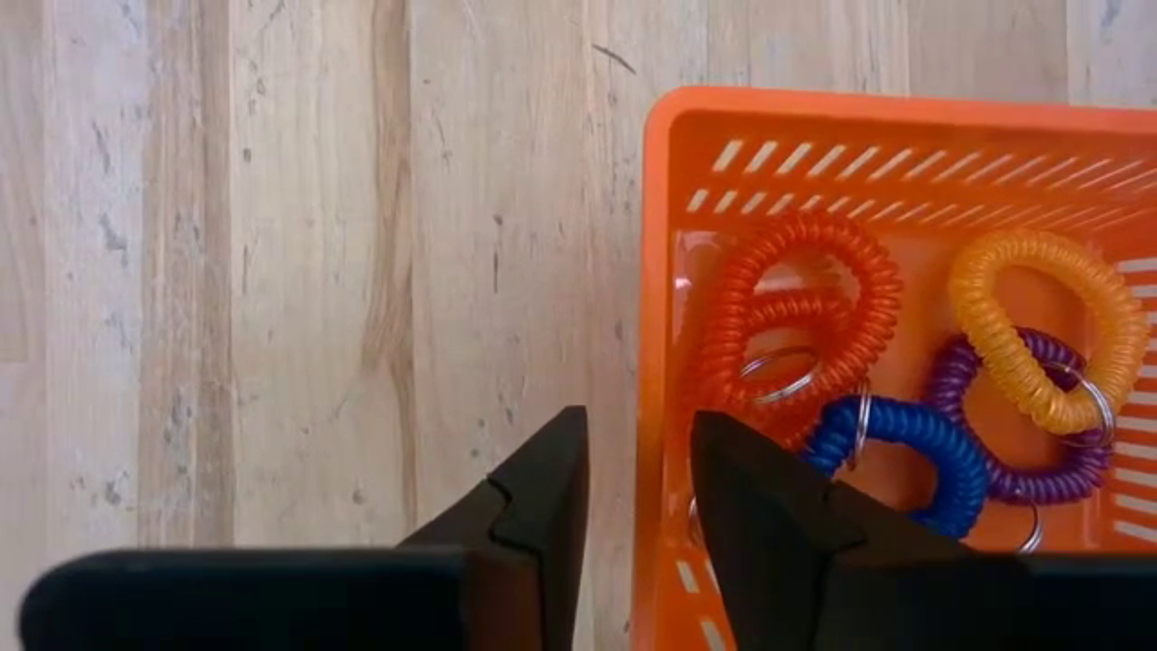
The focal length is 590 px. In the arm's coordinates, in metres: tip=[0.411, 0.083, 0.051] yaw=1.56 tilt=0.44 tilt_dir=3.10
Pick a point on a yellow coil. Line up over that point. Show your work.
Yellow coil: at (1062, 413)
Where the gripper would land: (638, 427)
Error right in the image ≈ 0.105 m
Error up in the image ≈ 0.001 m
Image right, in the arm's axes = (cos(yaw), sin(yaw)) = (cos(1.56), sin(1.56)) = (0.011, 1.000)
Image up, in the arm's axes = (-sin(yaw), cos(yaw)) = (-1.000, 0.011)
Move = error right × image right + error up × image up = 0.105 × (0.011, 1.000) + 0.001 × (-1.000, 0.011) = (0.000, 0.105) m
New position = tip + move = (0.411, 0.083) + (0.000, 0.105) = (0.411, 0.188) m
Distance to move = √(0.000² + 0.105²) = 0.105 m
Lined up before the move (within 0.02 m)? 0.105 ≥ 0.02, so no
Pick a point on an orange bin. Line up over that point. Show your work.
Orange bin: at (942, 170)
Where the gripper would land: (638, 427)
Error right in the image ≈ 0.066 m
Error up in the image ≈ 0.053 m
Image right, in the arm's axes = (cos(yaw), sin(yaw)) = (cos(1.56), sin(1.56)) = (0.011, 1.000)
Image up, in the arm's axes = (-sin(yaw), cos(yaw)) = (-1.000, 0.011)
Move = error right × image right + error up × image up = 0.066 × (0.011, 1.000) + 0.053 × (-1.000, 0.011) = (-0.052, 0.067) m
New position = tip + move = (0.411, 0.083) + (-0.052, 0.067) = (0.359, 0.150) m
Distance to move = √((-0.052)² + 0.067²) = 0.085 m
Lined up before the move (within 0.02 m)? 0.085 ≥ 0.02, so no
